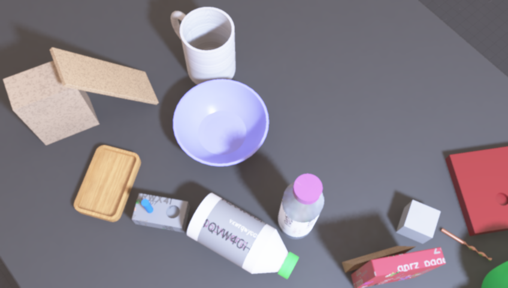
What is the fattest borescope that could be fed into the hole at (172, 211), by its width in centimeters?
1.7

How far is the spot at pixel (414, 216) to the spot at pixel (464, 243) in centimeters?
8.3

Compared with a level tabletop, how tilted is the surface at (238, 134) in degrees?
1

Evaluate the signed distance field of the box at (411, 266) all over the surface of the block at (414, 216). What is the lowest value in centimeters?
3.2

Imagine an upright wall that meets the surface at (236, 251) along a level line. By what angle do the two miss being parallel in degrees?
46

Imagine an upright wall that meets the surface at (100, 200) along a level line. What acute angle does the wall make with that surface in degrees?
90

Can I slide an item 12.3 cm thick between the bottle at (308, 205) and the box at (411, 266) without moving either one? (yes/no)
no

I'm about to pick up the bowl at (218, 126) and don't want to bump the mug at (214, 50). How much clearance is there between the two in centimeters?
0.9

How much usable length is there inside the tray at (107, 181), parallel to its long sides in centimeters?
8.7

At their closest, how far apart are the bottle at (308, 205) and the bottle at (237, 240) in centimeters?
0.9

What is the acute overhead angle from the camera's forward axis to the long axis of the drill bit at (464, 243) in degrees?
58

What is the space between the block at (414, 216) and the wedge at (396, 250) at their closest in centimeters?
1.6

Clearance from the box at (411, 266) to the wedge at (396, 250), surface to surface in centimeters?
0.5

